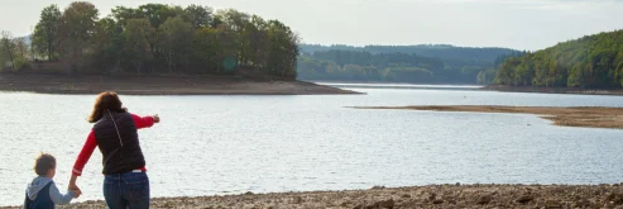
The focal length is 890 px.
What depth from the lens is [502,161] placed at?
114ft

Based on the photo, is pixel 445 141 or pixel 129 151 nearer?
pixel 129 151

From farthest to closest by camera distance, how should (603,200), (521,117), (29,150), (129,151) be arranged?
(521,117)
(29,150)
(603,200)
(129,151)

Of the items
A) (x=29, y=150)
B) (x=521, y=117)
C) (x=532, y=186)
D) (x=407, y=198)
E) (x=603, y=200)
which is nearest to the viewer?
(x=603, y=200)

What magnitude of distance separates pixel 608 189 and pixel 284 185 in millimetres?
10045

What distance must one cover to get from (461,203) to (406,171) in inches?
589

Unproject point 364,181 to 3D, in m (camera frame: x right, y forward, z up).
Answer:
(1.58, 26.64, -2.30)

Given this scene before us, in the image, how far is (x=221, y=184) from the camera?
25367 millimetres

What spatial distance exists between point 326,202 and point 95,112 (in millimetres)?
9385

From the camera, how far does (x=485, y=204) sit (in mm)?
15107

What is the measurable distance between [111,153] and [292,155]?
2742 cm

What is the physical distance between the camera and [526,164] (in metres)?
33.8

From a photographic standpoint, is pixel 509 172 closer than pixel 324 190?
No

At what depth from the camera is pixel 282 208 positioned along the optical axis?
16.6 meters

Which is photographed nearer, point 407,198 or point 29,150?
point 407,198

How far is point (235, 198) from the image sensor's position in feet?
63.6

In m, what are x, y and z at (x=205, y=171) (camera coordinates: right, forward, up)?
(-3.48, 29.05, -2.20)

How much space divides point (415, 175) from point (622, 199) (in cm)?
1485

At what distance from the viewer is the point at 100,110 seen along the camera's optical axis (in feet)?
28.7

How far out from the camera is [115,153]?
28.6 feet

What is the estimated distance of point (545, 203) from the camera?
1428 centimetres

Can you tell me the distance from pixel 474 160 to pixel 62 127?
1099 inches

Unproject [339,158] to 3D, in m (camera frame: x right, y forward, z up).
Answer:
(1.08, 34.81, -2.12)
